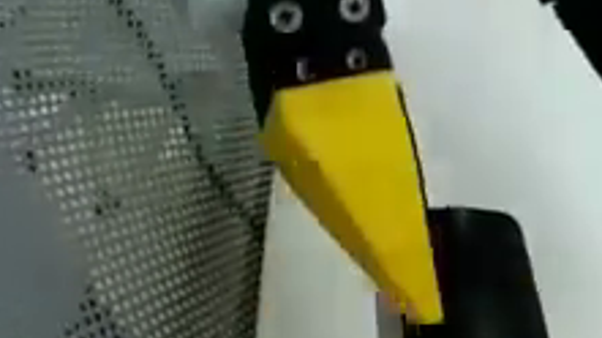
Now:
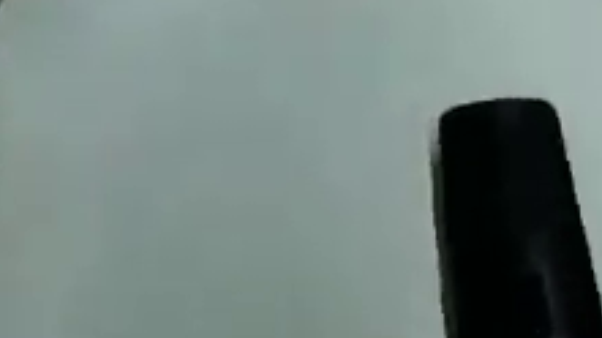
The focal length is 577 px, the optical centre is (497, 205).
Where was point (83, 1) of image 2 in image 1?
out of view
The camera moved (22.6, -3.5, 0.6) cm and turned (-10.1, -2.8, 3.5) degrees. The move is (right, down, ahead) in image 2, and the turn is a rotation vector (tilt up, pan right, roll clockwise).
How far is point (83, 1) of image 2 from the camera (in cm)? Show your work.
Same point in image 1: out of view, so can't triangulate
Estimated depth: about 24.2 cm
